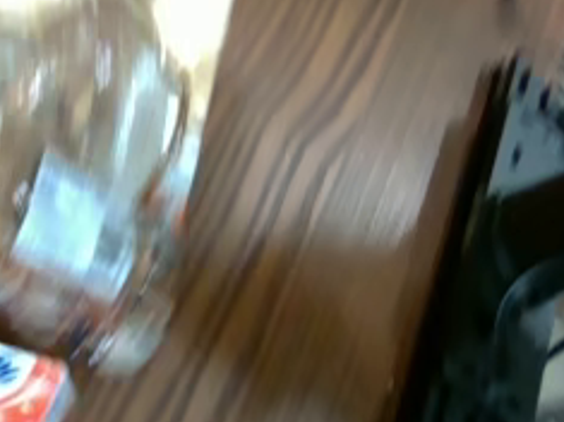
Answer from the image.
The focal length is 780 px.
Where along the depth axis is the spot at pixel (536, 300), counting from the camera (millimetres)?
Roughly 429 millimetres from the viewpoint.
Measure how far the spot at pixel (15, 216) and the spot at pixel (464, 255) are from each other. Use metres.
That's roughly 0.255 metres.
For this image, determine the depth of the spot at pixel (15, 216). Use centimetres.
That's 26.6 centimetres.
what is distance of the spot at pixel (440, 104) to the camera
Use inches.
Looks like 19.5 inches.
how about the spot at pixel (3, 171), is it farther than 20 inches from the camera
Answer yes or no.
No
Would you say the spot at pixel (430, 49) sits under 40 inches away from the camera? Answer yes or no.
Yes
